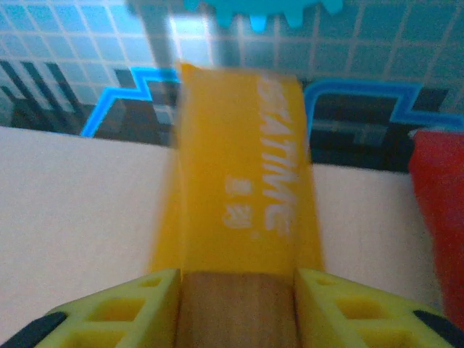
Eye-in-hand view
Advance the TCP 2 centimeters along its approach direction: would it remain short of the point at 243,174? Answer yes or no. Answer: Yes
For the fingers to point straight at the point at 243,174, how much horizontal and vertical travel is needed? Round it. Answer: 0 centimeters right and 2 centimeters up
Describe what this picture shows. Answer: A yellow packet with white lettering is in front of a gripper's yellow and black fingers, with a pale surface below, a blue patterned backdrop behind and part of a red object at the right edge.
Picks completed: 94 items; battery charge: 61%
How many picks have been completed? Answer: 94 items
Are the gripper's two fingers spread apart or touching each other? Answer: The two fingers are spread apart.
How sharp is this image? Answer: Blurry and grainy
